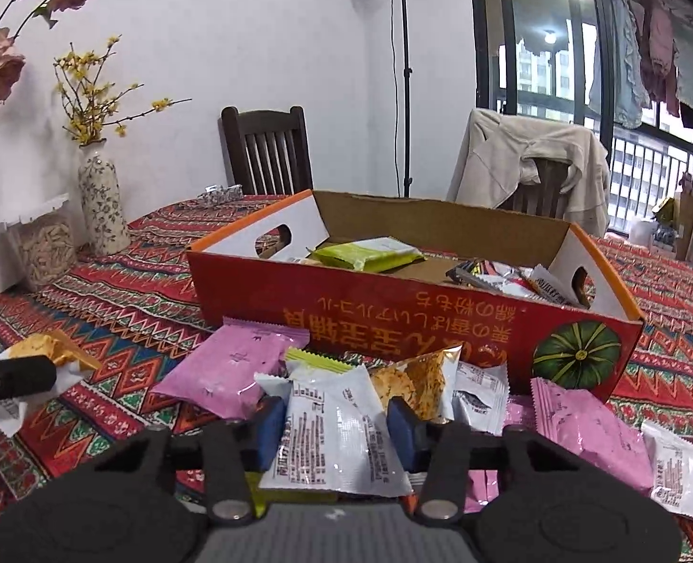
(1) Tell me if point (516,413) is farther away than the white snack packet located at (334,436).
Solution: yep
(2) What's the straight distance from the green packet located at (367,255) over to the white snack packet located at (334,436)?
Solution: 21.8 centimeters
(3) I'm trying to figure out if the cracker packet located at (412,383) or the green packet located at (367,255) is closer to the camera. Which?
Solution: the cracker packet
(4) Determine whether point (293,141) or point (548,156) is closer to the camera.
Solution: point (548,156)
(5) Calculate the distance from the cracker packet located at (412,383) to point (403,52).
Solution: 175.9 centimeters
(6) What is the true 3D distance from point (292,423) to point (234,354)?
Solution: 11.1 centimeters
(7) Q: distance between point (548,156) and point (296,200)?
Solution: 92.8 centimeters
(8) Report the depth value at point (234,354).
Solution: 21.9 centimeters
